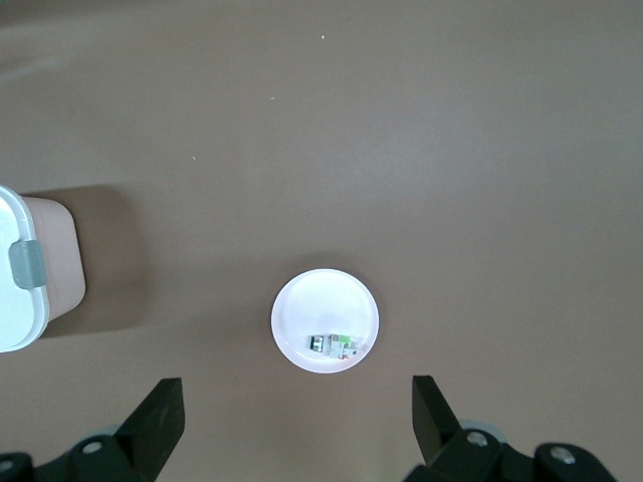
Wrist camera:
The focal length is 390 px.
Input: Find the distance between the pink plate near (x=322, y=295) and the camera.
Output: About 0.671 m.
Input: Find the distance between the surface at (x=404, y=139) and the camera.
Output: About 0.650 m.
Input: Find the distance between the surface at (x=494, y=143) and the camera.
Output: About 0.647 m.
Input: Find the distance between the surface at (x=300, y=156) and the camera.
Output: About 0.656 m.
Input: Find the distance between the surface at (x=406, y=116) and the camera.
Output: About 0.646 m.
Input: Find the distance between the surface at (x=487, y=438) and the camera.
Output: About 0.103 m.
